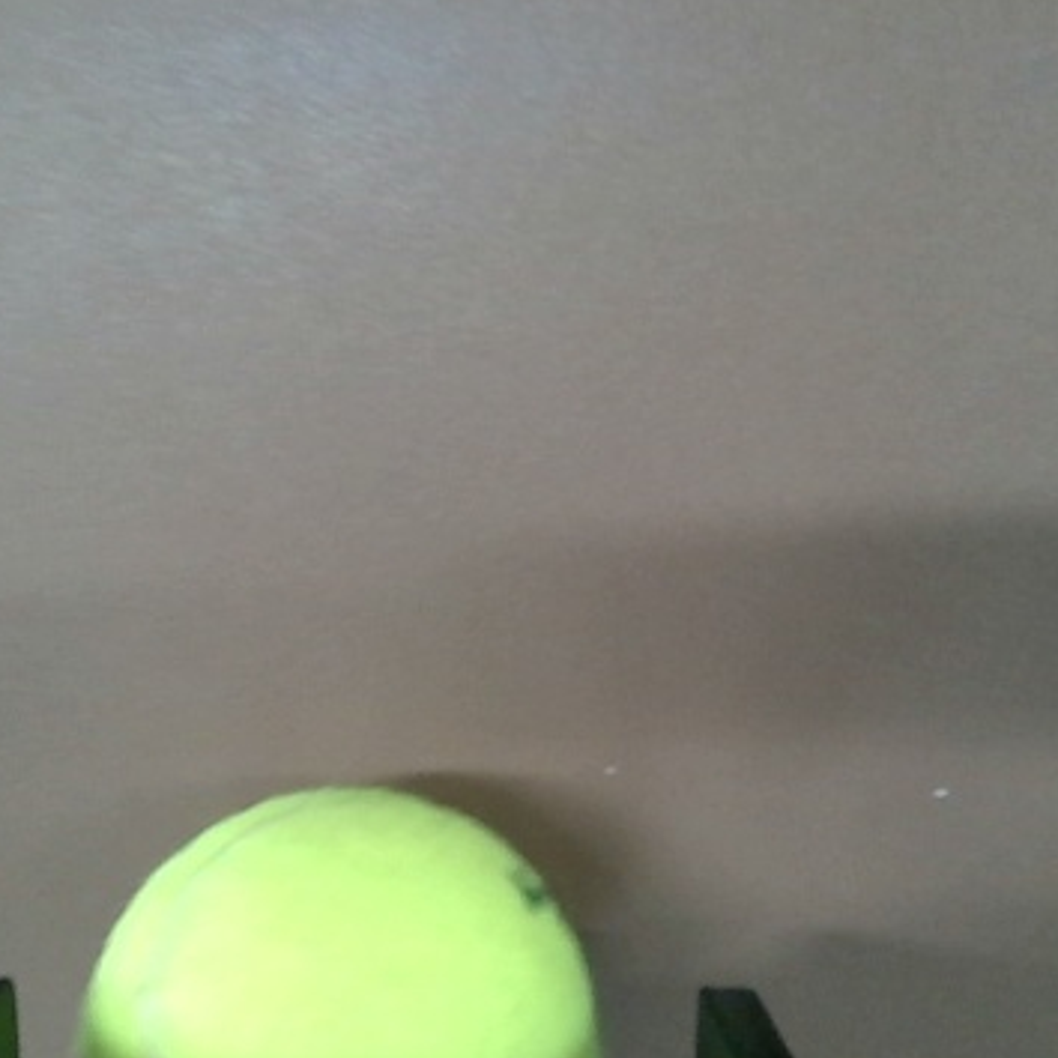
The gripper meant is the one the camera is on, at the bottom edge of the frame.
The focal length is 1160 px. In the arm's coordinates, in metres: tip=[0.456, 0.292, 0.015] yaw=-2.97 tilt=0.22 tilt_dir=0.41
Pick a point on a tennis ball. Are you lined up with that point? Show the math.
Tennis ball: pixel (342, 1047)
Spot straight below the gripper: (367, 1014)
Offset right in the image ≈ 0.005 m (as if seen from straight overhead; perspective puts the point's pixel left of the landing spot)
Offset up in the image ≈ 0.013 m (as if seen from straight overhead; perspective puts the point's pixel below the landing spot)
Image right, in the arm's axes = (cos(yaw), sin(yaw)) = (cos(-2.97), sin(-2.97)) = (-0.985, -0.171)
Image up, in the arm's axes = (-sin(yaw), cos(yaw)) = (0.171, -0.985)
Move = offset right × image right + offset up × image up = 0.005 × (-0.985, -0.171) + 0.013 × (0.171, -0.985) = (-0.003, -0.014) m
Goal = tip + move = (0.456, 0.292) + (-0.003, -0.014) = (0.453, 0.278) m
Length of the move = √((-0.003)² + (-0.014)²) = 0.014 m
Lined up (within 0.02 m)? 0.014 < 0.02, so yes
